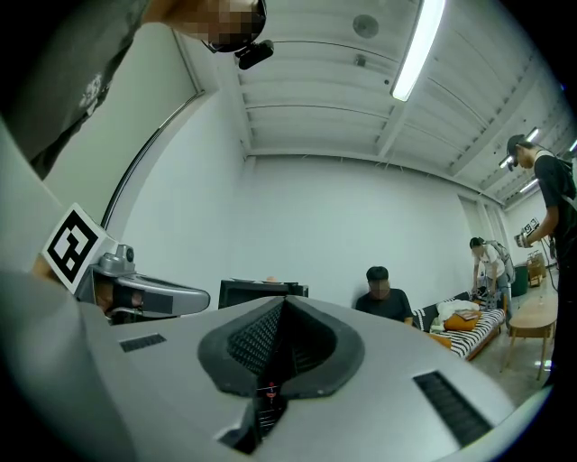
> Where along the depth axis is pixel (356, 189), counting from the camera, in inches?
about 63.9 inches
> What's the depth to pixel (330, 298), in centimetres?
about 121.4 centimetres
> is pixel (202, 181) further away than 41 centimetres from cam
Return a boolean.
true
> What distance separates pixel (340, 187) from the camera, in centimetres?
about 165.1 centimetres
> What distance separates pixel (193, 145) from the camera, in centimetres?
about 79.9 centimetres
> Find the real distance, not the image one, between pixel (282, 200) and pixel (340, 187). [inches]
about 30.0 inches
